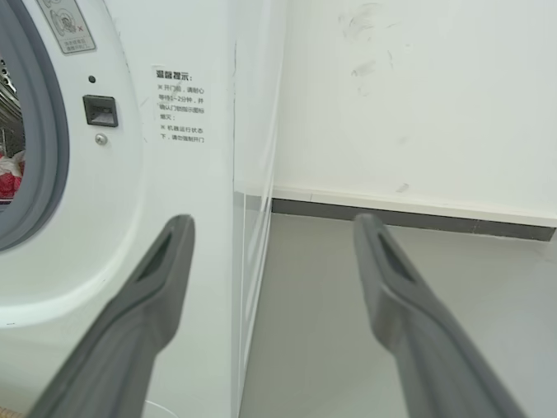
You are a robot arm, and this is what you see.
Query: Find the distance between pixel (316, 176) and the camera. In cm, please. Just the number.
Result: 96.3
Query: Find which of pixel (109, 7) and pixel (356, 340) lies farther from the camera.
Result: pixel (356, 340)
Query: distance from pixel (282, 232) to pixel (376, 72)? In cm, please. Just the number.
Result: 41.0
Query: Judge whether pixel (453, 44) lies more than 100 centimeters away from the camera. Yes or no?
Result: No.
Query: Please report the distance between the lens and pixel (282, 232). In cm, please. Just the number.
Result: 97.2
